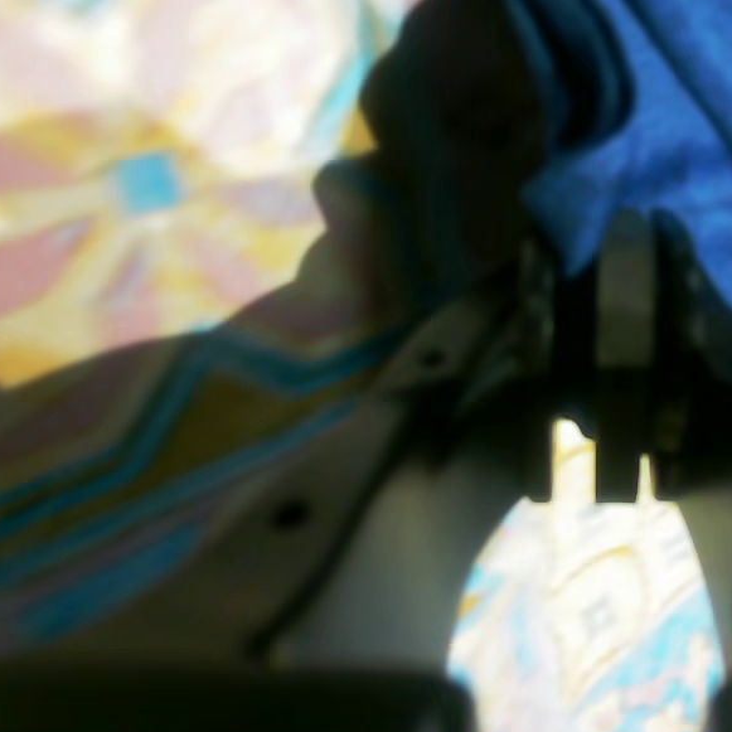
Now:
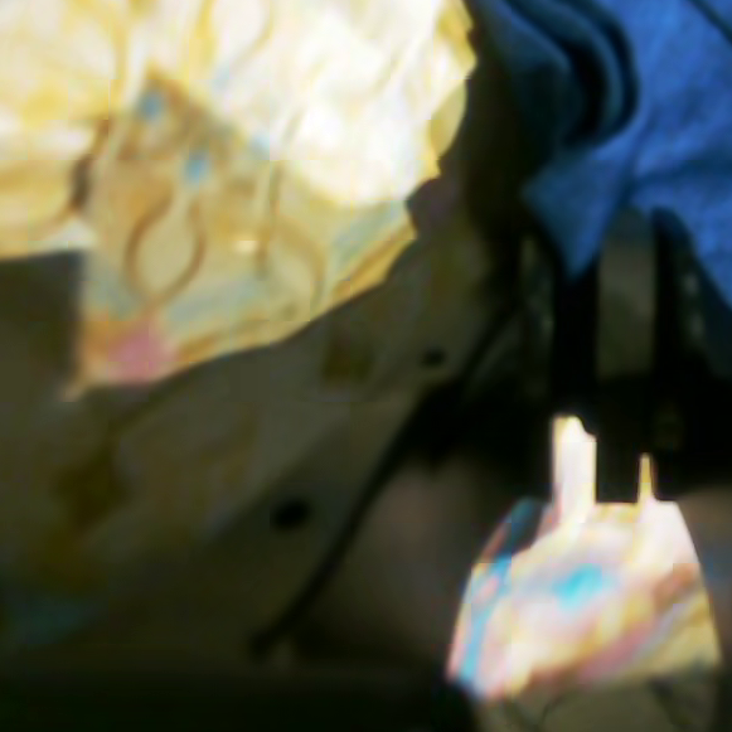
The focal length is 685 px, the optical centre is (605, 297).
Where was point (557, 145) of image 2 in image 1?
moved
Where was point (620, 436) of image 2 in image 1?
on the gripper
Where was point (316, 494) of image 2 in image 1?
on the gripper
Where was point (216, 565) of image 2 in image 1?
on the gripper
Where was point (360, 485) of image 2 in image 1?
on the gripper
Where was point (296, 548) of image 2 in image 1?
on the gripper
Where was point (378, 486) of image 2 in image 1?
on the gripper
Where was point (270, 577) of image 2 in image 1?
on the gripper
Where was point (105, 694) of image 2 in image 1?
on the gripper
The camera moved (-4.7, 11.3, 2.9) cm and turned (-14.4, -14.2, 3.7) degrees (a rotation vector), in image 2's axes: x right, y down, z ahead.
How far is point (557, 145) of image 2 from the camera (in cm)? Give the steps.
Same point in image 1: it moved, so can't triangulate
Estimated depth ≈ 11.7 cm
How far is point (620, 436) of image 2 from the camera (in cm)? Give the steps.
Same point in image 1: it moves with the camera, so can't triangulate
Estimated depth ≈ 9.9 cm
